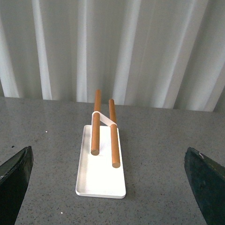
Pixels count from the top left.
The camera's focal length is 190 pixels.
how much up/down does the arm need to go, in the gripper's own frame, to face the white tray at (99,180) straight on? The TCP, moving up or down in the tool frame to center on the white tray at (99,180), needs to go 266 mm down.
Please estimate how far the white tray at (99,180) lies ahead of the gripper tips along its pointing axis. The white tray at (99,180) lies ahead of the gripper tips, along the gripper axis, by 213 mm.
